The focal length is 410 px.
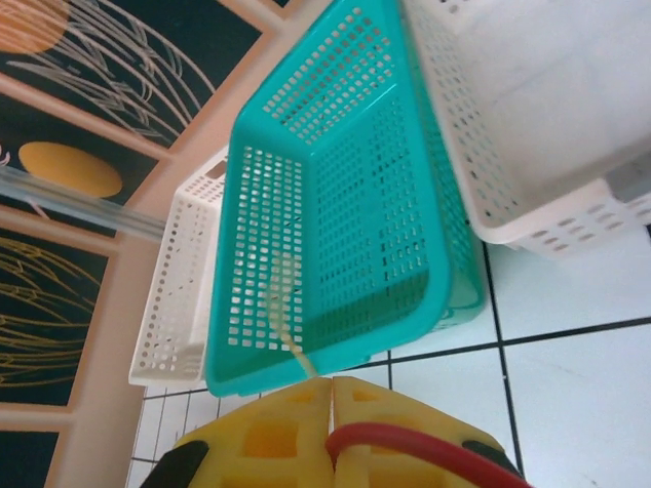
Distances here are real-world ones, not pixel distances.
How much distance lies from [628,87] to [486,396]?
0.733 ft

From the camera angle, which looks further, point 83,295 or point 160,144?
point 83,295

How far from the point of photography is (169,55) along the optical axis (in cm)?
55.5

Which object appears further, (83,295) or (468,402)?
(83,295)

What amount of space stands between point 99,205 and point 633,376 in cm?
94.6

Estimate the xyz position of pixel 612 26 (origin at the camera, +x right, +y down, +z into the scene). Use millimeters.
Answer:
(200, -152, 283)

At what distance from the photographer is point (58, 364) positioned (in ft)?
2.471

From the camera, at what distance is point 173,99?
0.623 metres

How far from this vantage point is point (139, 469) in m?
0.674

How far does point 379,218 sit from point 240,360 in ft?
0.625

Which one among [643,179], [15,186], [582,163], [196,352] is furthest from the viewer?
[15,186]

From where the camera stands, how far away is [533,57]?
32.4 cm

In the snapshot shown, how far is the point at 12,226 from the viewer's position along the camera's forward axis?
0.782 metres

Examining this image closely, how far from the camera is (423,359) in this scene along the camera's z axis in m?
0.319

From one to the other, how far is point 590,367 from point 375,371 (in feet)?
0.553

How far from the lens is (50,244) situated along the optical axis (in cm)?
81.5

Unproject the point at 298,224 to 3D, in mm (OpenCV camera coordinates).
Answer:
(-32, -24, 485)

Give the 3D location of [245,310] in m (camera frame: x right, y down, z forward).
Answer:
(-0.080, 0.066, 0.407)

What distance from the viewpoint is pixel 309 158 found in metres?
0.536

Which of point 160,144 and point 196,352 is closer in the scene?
point 196,352

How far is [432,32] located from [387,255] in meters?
0.200

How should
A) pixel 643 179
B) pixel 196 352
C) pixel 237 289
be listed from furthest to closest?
pixel 196 352, pixel 237 289, pixel 643 179

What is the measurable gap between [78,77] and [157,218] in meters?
0.407
